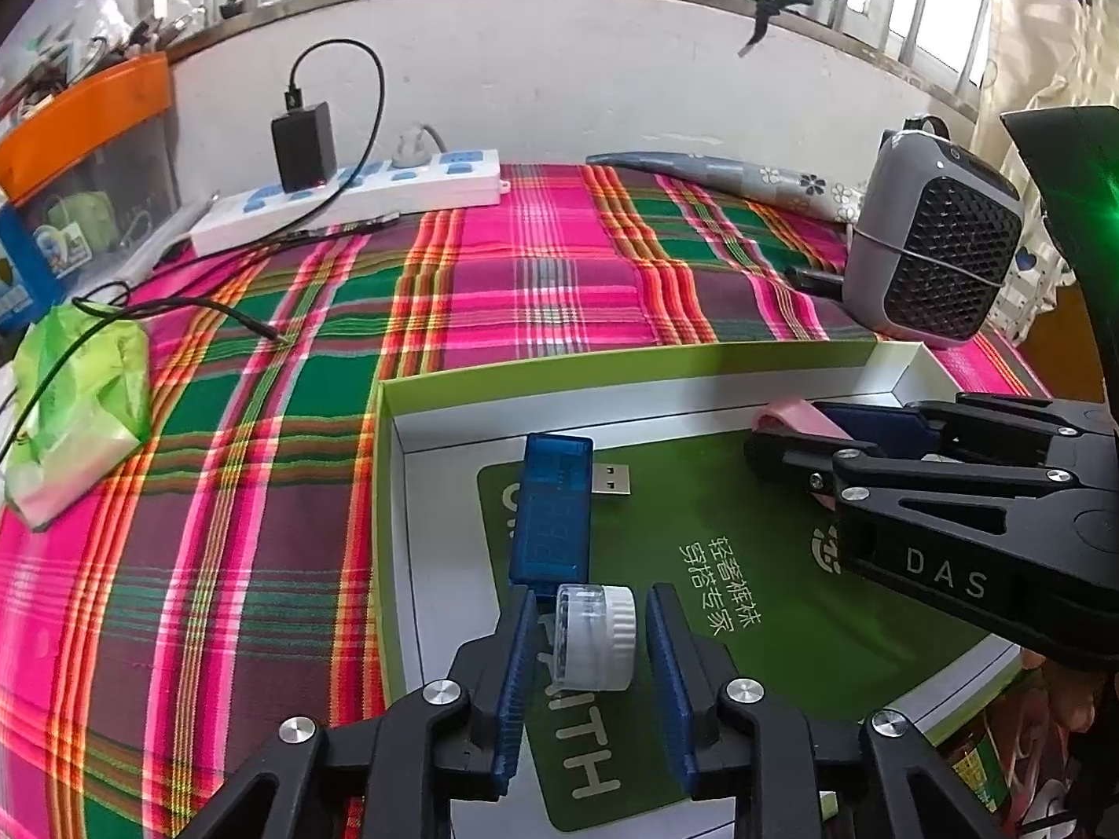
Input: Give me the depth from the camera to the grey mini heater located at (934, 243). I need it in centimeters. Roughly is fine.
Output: Roughly 19 cm.
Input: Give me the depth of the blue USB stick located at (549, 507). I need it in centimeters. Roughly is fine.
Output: Roughly 14 cm.
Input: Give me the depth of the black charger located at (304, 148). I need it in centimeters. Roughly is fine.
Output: Roughly 25 cm.
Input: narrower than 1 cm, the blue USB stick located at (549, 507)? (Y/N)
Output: N.
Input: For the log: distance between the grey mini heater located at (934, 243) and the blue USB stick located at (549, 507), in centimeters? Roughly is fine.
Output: Roughly 25 cm.
